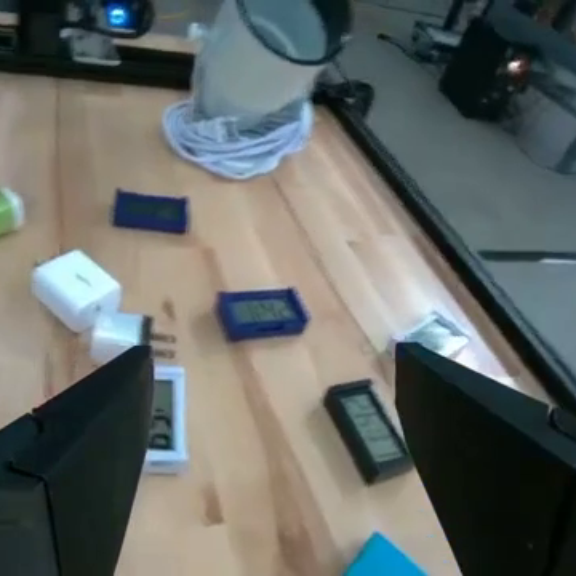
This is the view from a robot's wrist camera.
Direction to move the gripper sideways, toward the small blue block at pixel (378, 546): right.
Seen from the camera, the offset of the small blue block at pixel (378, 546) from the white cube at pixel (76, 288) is 17.4 centimetres to the right, 13.2 centimetres down and 6.6 centimetres back.
